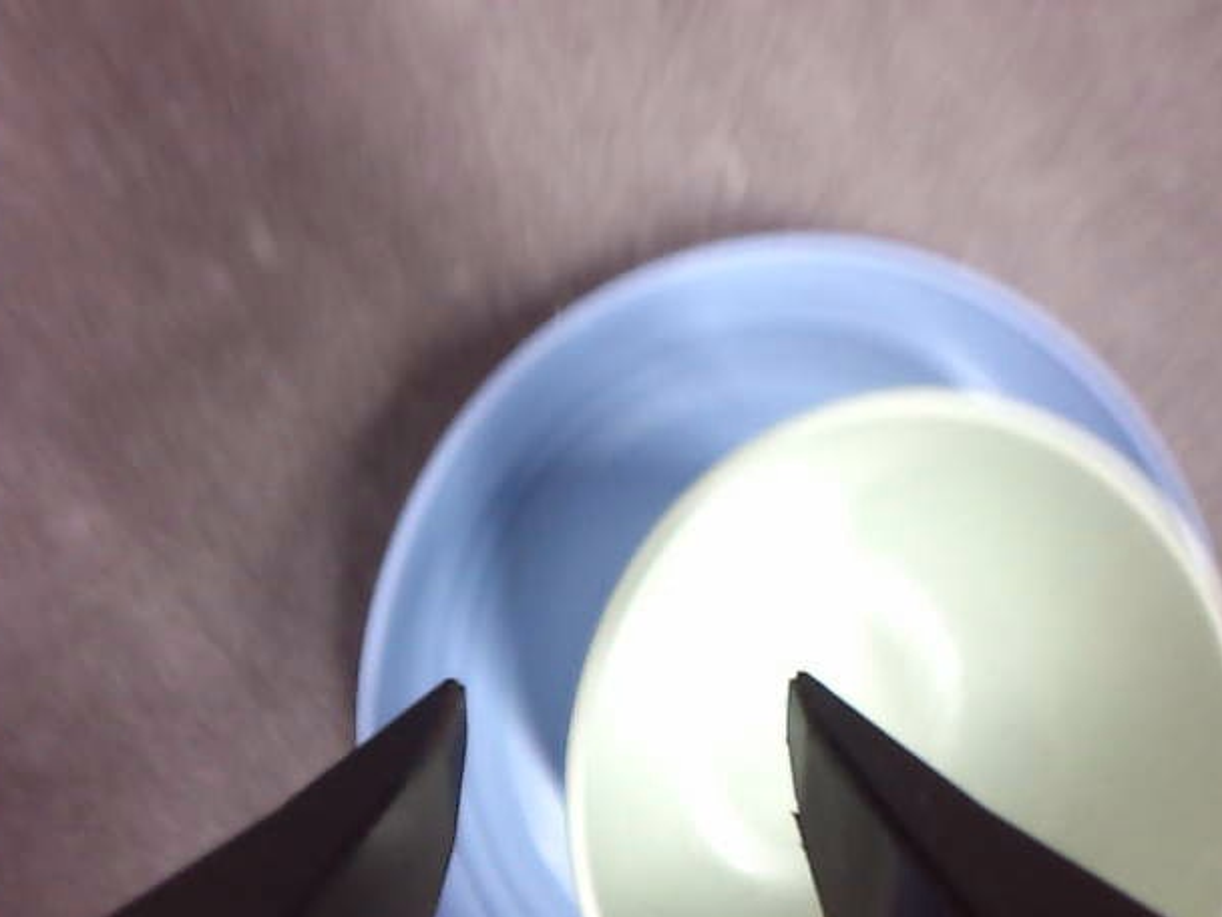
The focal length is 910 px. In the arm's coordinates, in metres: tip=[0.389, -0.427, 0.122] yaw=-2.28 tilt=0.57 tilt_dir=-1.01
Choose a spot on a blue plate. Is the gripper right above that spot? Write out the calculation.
Blue plate: pixel (495, 586)
Going straight down, the gripper lands at: (598, 693)
Gap right in the image ≈ -0.017 m
Gap up in the image ≈ 0.021 m
Image right, in the arm's axes = (cos(yaw), sin(yaw)) = (cos(-2.28), sin(-2.28)) = (-0.651, -0.759)
Image up, in the arm's axes = (-sin(yaw), cos(yaw)) = (0.759, -0.651)
Move = gap right × image right + gap up × image up = -0.017 × (-0.651, -0.759) + 0.021 × (0.759, -0.651) = (0.027, -0.001) m
New position = tip + move = (0.389, -0.427) + (0.027, -0.001) = (0.416, -0.428) m
Distance to move = √(0.027² + (-0.001)²) = 0.027 m
Lined up (within 0.02 m)? 0.027 ≥ 0.02, so no
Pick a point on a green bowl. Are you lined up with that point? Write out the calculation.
Green bowl: pixel (919, 662)
Going straight down, the gripper lands at: (598, 693)
Gap right in the image ≈ 0.085 m
Gap up in the image ≈ 0.005 m
Image right, in the arm's axes = (cos(yaw), sin(yaw)) = (cos(-2.28), sin(-2.28)) = (-0.651, -0.759)
Image up, in the arm's axes = (-sin(yaw), cos(yaw)) = (0.759, -0.651)
Move = gap right × image right + gap up × image up = 0.085 × (-0.651, -0.759) + 0.005 × (0.759, -0.651) = (-0.052, -0.068) m
New position = tip + move = (0.389, -0.427) + (-0.052, -0.068) = (0.337, -0.495) m
Distance to move = √((-0.052)² + (-0.068)²) = 0.086 m
Lined up (within 0.02 m)? 0.086 ≥ 0.02, so no
